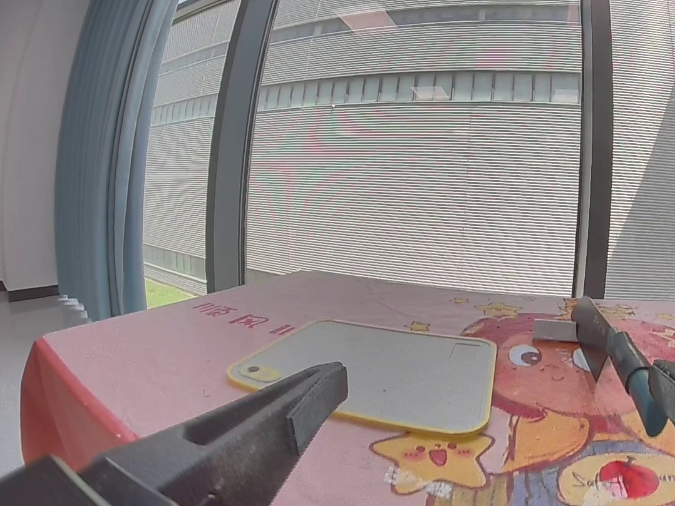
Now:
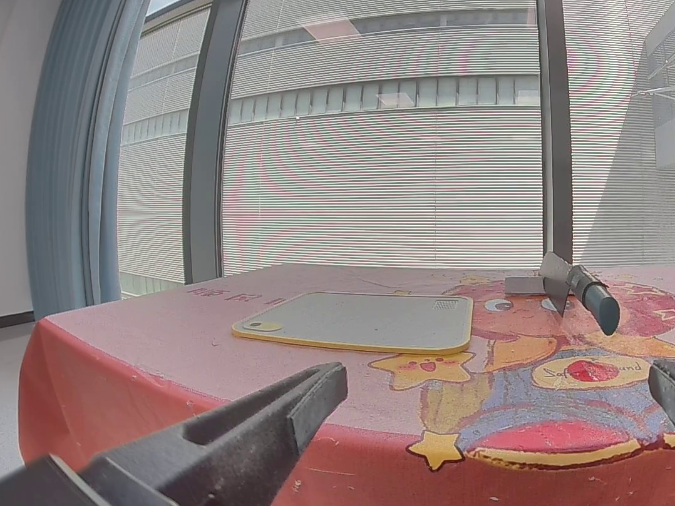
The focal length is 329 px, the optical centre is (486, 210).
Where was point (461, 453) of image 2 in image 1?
out of view
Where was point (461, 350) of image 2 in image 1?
[478, 433]
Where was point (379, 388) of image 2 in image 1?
[380, 488]
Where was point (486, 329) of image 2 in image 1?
[508, 397]
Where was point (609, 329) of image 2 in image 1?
[654, 432]
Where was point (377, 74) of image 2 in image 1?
[413, 65]
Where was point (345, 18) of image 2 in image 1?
[381, 9]
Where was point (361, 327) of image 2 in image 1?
[368, 383]
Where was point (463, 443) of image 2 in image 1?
out of view
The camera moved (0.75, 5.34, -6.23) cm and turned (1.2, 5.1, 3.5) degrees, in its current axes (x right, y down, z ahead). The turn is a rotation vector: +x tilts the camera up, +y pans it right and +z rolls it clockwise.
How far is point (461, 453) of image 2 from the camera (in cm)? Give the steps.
Same point in image 1: out of view, so can't triangulate
Depth by eye ≈ 15.1 cm
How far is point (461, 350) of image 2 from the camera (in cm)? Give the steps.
Same point in image 1: (478, 433)
Lens distortion: too large to triangulate
Depth by eye ≈ 28.9 cm
